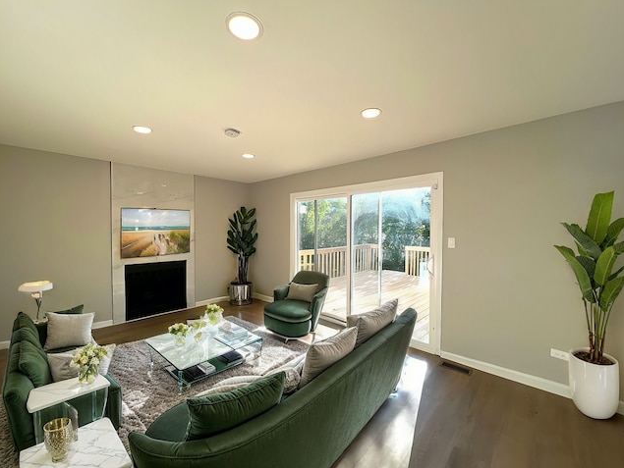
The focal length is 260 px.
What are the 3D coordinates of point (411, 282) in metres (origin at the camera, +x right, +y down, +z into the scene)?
(1.35, 0.65, 3.58)

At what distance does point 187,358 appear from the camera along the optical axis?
2.53 meters

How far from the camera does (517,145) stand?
2684 millimetres

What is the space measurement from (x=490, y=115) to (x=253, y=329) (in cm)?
393

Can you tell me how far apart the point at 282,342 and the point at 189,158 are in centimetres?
300

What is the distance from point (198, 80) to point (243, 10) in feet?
2.55

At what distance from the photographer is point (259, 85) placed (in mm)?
1954

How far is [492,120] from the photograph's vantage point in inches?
101

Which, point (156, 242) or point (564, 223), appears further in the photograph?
point (156, 242)

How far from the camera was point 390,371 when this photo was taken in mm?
2111

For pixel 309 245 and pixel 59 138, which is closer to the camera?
pixel 59 138

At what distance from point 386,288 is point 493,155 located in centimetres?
214

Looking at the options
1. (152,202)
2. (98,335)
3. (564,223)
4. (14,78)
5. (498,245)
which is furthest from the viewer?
(152,202)

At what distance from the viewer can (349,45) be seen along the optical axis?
1.54 metres

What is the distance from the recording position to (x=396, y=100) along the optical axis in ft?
7.14

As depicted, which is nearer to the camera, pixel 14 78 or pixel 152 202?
pixel 14 78

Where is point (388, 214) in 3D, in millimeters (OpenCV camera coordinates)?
(1109, -284, 3818)

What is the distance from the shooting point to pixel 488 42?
4.94 feet

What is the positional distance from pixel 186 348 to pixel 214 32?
2.73 m

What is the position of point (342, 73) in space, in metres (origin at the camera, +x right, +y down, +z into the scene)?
(0.21, -1.10, 1.80)

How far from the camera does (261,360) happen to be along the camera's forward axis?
3.03m

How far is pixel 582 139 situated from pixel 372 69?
213cm

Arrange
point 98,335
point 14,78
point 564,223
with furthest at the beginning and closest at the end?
point 98,335, point 564,223, point 14,78
